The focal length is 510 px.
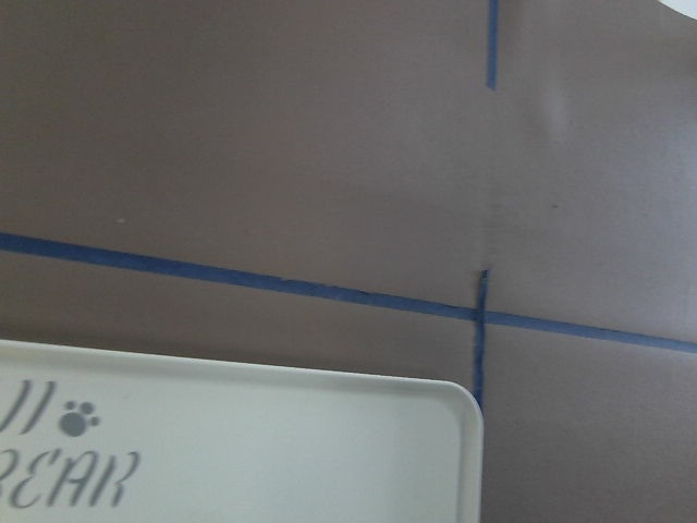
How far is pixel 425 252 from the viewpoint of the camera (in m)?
0.40

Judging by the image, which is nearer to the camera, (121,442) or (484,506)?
(121,442)

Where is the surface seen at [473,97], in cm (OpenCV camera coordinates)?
(11.0, -14.8, 44.8)

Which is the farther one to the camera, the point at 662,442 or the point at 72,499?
the point at 662,442

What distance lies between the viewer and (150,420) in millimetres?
297

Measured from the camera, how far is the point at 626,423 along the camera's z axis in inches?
17.75

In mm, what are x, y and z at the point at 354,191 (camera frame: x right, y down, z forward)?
(4, -55, 382)

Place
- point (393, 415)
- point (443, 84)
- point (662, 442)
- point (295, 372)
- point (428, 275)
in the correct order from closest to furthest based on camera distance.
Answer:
point (295, 372) → point (393, 415) → point (428, 275) → point (443, 84) → point (662, 442)

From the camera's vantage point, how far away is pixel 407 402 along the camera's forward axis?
1.200 ft

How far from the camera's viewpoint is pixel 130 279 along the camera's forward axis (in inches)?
12.13

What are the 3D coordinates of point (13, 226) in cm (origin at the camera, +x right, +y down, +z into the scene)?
(-19.2, -2.2, 28.9)

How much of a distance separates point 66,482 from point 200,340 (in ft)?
0.34

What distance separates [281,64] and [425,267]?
0.19 metres

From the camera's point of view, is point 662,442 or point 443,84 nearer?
point 443,84

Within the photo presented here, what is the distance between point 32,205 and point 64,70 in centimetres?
9.0

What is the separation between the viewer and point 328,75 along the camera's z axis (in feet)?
1.28

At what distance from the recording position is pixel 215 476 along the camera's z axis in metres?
0.31

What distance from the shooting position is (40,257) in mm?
291

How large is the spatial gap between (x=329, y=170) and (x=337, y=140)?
2.6cm

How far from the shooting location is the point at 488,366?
40.2 cm

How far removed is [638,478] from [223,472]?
36.4 cm

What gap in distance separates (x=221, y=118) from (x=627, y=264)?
1.301 ft

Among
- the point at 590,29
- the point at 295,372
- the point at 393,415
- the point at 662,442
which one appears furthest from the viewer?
the point at 590,29
